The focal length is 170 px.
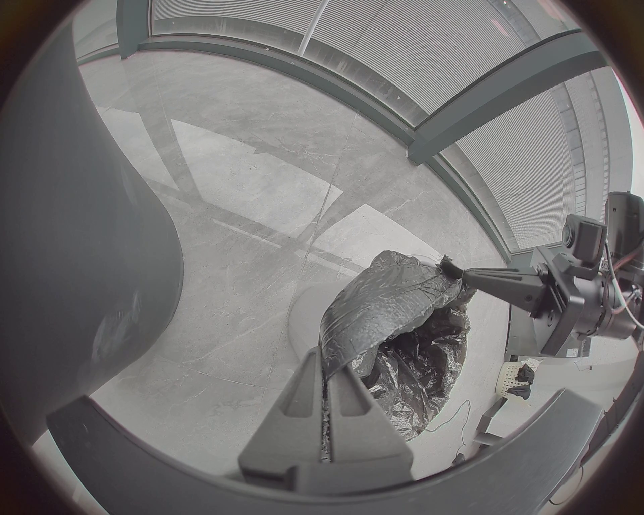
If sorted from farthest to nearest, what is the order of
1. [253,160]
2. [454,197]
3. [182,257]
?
[454,197], [253,160], [182,257]

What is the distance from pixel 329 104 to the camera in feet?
1.655

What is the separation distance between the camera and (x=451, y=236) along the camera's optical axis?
0.663 m

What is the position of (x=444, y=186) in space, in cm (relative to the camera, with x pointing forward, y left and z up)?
(72.6, -62.1, 36.4)

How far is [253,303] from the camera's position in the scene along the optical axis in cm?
31.6

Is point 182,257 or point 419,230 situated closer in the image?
point 182,257

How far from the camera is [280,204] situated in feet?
1.223

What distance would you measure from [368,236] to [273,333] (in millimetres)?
334

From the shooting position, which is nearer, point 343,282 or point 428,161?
point 343,282

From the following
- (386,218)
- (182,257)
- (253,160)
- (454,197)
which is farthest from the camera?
(454,197)

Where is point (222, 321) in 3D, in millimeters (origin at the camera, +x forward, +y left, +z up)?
(287, 186, -118)

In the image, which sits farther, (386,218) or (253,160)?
(386,218)

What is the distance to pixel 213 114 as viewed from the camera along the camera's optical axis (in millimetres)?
332

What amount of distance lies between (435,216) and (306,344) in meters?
0.680

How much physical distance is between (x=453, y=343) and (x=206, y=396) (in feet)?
1.395

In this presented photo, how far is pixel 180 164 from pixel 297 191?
11.09 inches

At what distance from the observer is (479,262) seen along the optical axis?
2.554 ft

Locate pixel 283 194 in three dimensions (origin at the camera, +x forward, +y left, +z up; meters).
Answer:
(0.379, 0.088, 0.146)

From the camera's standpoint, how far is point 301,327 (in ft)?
1.114

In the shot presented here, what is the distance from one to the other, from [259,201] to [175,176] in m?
0.200

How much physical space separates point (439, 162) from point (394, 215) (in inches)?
17.65

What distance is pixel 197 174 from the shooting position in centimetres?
30.4

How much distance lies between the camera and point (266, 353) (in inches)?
12.13
